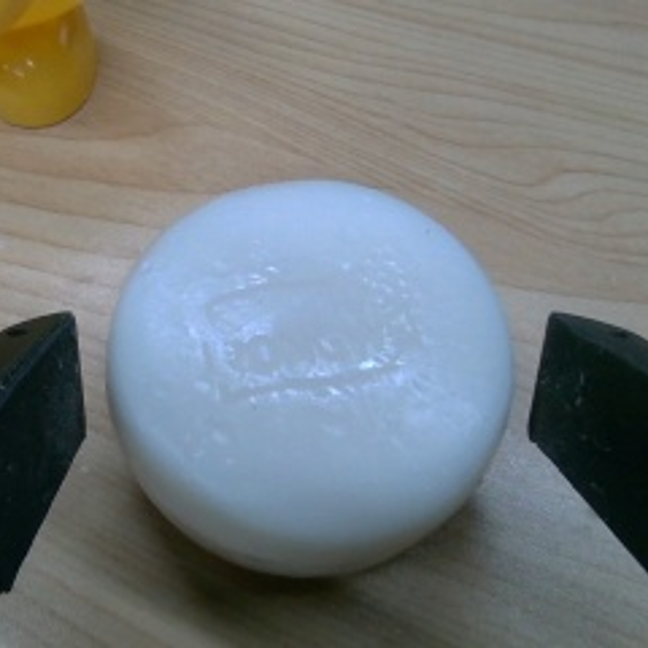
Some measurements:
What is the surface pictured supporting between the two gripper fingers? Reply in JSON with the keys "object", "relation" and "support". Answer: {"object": "round white bar that looks like soap", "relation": "on", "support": "wood-grain surface"}
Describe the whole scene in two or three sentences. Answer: A round, white, soap-like bar with a worn imprint on top rests on a light wood-grain surface. Dark gripper fingers are visible on either side of it. Part of a shiny yellow-orange object shows in the top left corner.
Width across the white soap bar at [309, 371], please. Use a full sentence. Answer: The white soap bar at [309, 371] is roughly 0.06 m across.
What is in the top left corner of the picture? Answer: It is a shiny, rounded yellow-orange object, only partly in view.
